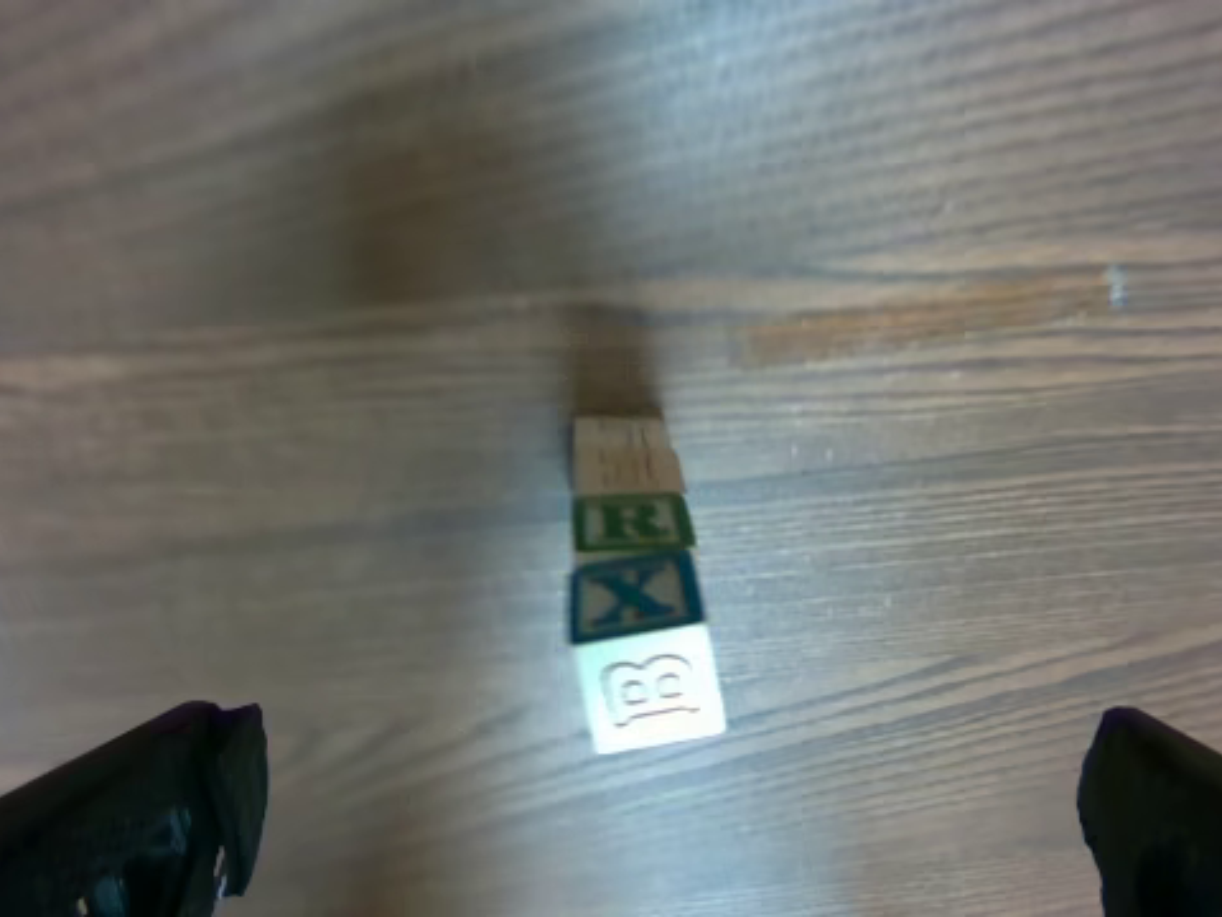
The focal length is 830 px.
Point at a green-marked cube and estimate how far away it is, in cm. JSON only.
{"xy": [635, 520], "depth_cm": 21.0}
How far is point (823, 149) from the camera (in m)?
0.247
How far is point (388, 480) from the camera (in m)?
0.282
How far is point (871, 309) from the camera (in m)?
0.269
